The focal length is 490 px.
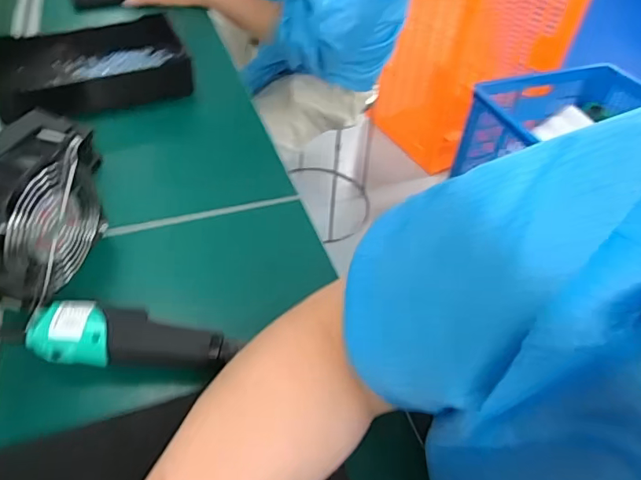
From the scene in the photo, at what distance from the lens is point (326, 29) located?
0.800 meters

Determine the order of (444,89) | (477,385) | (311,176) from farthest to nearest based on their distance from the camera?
1. (444,89)
2. (311,176)
3. (477,385)

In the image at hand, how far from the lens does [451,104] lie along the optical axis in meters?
1.828

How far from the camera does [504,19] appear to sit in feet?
5.288

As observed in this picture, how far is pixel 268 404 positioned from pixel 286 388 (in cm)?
1.5

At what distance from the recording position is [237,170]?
2.020 ft

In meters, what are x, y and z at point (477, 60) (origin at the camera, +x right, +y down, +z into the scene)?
(0.523, -0.610, 1.713)

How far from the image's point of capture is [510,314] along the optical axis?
0.221 meters

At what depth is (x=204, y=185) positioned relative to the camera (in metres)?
0.585

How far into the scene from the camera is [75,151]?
1.267 ft

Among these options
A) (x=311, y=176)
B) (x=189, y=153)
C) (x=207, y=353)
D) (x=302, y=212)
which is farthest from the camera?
(x=311, y=176)

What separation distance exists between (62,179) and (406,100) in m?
1.590

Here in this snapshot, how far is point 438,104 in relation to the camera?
6.025ft

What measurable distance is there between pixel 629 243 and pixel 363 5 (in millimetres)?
740

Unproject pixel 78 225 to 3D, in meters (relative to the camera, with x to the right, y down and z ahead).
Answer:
(-0.212, -0.012, 0.403)

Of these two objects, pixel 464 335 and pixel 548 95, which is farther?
pixel 548 95

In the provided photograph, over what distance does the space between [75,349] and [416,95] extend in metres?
1.660

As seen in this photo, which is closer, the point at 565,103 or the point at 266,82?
the point at 266,82

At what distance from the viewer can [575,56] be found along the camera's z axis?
2.346 meters

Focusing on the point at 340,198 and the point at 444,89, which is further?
the point at 444,89

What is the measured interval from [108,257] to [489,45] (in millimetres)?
1587

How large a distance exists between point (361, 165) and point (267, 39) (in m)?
0.947

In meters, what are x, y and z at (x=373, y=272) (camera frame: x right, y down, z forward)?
(0.030, 0.019, 0.293)
